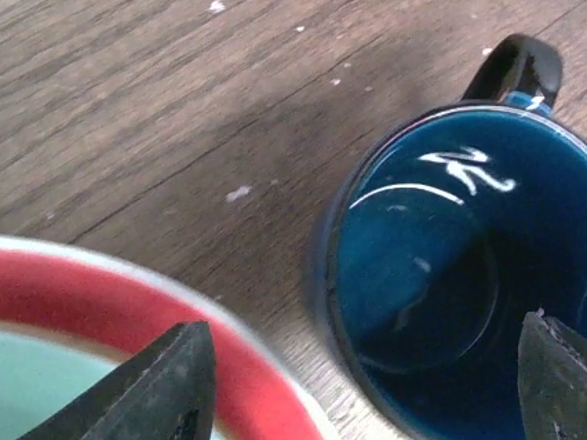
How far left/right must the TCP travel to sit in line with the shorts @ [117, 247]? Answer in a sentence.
I can't tell, because I don't see any shorts.
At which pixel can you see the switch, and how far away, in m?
I don't see the switch anywhere in the frame.
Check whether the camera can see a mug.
Yes.
